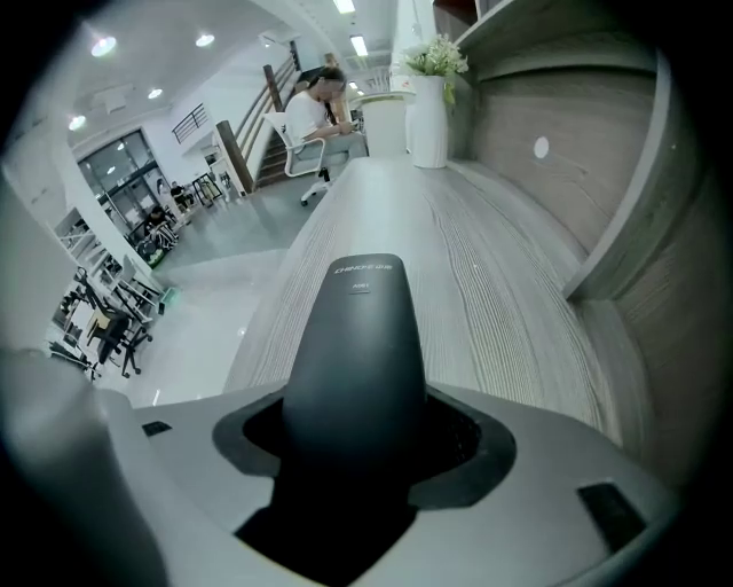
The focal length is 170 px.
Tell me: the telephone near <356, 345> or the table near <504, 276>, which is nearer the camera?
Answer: telephone
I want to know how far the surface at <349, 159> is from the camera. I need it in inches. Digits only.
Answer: 42.5
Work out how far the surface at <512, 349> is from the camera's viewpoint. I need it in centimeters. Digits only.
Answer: 10.5
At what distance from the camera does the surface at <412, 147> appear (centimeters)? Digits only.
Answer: 37.6
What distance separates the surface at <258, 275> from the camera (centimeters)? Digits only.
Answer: 116.8
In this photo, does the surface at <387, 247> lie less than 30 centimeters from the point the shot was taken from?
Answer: Yep
